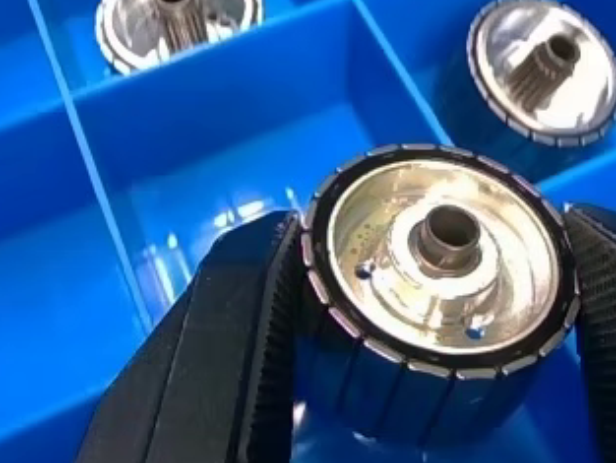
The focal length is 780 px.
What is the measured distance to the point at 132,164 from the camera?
0.146 metres

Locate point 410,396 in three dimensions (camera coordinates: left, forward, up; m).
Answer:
(-0.012, 0.093, -0.019)

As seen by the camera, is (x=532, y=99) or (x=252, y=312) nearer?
(x=252, y=312)

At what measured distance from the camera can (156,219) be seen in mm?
149

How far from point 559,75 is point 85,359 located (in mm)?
97

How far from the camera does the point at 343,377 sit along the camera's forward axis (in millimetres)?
96

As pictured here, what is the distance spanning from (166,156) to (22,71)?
0.043 metres

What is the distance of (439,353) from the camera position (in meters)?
0.087

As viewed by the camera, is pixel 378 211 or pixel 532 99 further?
pixel 532 99

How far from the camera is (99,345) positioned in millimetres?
140

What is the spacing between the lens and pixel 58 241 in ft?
0.484

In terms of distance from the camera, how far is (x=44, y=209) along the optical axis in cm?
14.5

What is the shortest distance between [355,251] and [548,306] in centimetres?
2.4

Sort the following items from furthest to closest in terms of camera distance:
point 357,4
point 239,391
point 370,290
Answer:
1. point 357,4
2. point 370,290
3. point 239,391

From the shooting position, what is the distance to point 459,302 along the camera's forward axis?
3.54 inches

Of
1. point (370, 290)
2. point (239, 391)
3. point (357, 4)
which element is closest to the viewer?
point (239, 391)

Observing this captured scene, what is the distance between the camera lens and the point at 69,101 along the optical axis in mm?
125

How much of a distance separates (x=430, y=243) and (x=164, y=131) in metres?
0.068

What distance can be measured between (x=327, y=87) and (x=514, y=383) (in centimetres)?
8.0

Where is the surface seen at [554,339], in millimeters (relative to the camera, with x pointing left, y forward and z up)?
(-28, 89, -12)

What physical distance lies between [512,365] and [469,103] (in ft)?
0.222

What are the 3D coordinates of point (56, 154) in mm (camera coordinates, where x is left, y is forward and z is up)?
(43, 134, 13)

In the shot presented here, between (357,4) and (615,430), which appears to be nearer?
(615,430)
